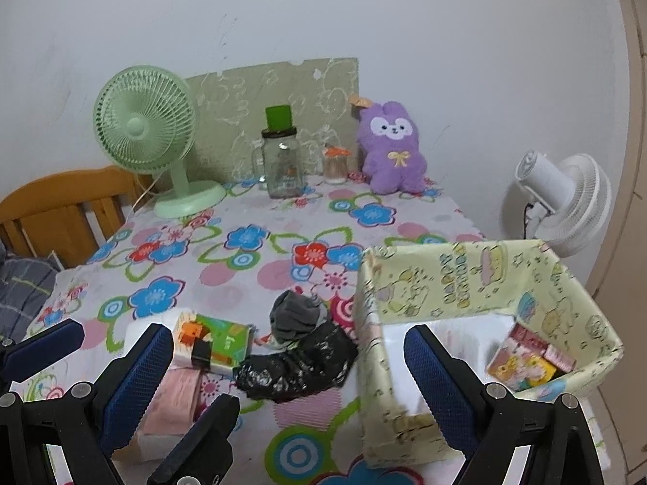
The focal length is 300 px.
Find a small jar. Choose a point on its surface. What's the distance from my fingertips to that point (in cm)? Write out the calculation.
Where the fingertips would meet: pixel (290, 326), depth ≈ 12.9 cm
Small jar: pixel (284, 169), depth ≈ 57.6 cm
Forward = object depth − fingertip depth = 57.6 − 12.9 = 44.7 cm
Right of the fingertips ≈ -1.0 cm
Down from the fingertips ≈ -18.4 cm
Straight-line distance = √(forward² + right² + down²) = √(44.7² + (-1.0)² + (-18.4)²) = 48.3 cm
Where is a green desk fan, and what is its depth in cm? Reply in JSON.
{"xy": [144, 110], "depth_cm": 44.0}
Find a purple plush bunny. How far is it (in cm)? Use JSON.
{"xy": [393, 165], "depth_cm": 54.9}
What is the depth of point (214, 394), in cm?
24.4
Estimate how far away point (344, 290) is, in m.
0.35
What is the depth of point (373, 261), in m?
0.24
